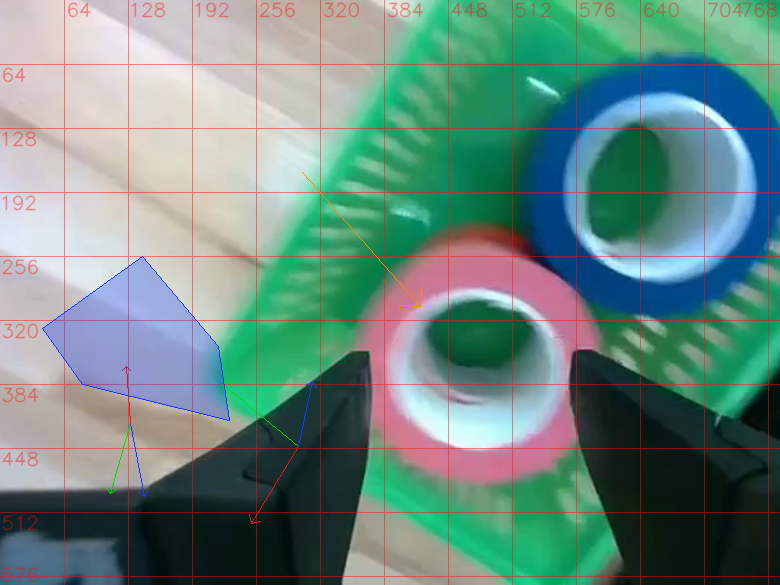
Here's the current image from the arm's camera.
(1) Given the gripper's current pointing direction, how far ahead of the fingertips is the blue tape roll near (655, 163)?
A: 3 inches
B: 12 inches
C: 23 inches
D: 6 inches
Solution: A
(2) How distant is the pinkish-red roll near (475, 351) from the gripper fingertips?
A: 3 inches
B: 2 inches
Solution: A
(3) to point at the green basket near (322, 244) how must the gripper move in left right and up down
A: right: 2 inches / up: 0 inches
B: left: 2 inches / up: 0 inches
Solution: B
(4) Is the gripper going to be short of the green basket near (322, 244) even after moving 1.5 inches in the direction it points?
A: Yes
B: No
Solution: A
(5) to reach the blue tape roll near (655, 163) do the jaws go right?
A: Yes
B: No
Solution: A
